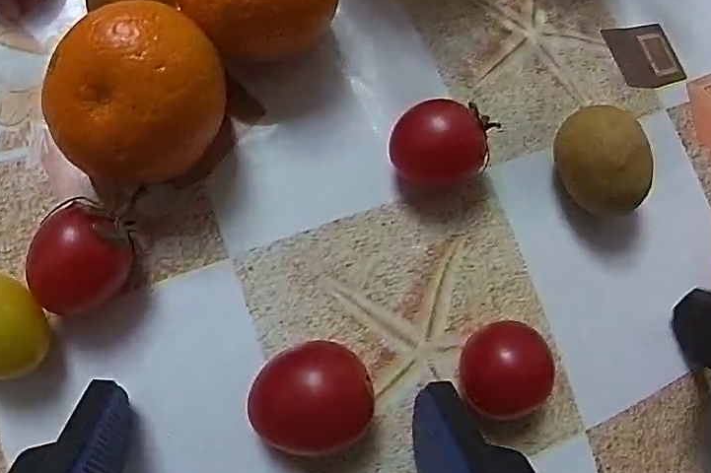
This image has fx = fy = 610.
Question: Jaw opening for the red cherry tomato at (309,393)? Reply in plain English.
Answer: Probably around 24 mm.

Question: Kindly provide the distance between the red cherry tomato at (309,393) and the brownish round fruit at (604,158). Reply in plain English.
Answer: Approximately 80 mm.

